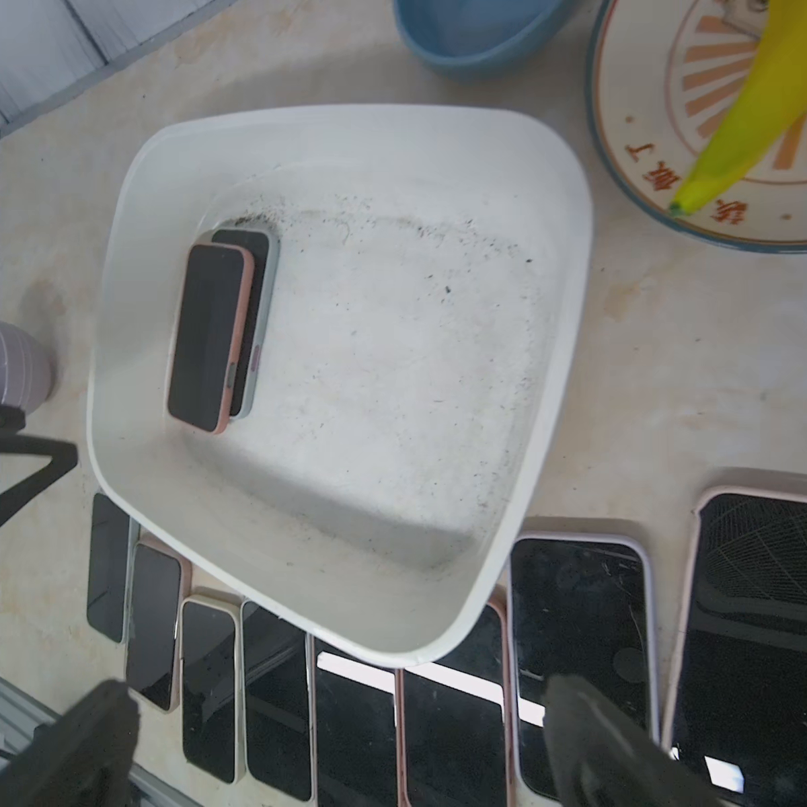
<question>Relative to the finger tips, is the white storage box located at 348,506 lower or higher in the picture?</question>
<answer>higher</answer>
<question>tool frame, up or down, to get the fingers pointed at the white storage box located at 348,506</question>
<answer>down</answer>
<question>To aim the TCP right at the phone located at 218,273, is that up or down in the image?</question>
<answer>up</answer>
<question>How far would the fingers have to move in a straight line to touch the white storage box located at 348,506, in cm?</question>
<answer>24.9</answer>
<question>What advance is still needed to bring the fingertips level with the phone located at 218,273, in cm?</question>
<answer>32.6</answer>
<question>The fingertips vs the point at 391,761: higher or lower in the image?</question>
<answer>higher</answer>
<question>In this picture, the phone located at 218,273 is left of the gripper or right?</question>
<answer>left</answer>
